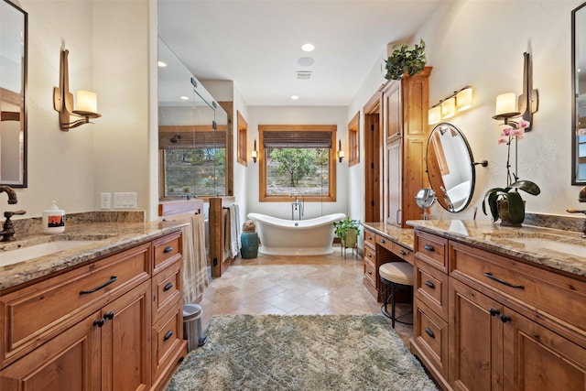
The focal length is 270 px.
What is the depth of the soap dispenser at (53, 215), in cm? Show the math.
Endpoints: (53, 200), (53, 233)
Actual span ~ 16.9 cm
Span in pixels = 233 - 200 = 33 px
Distance from the camera = focal length * actual span / span in pixels = 270 * 16.9 / 33 = 138.3 cm
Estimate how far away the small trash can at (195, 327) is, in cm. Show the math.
Endpoints: (190, 303), (196, 348)
Actual span ~ 33.0 cm
Span in pixels = sqrt((196 - 190)**2 + (348 - 303)**2) = 45 px
Distance from the camera = focal length * actual span / span in pixels = 270 * 33.0 / 45 = 198.0 cm
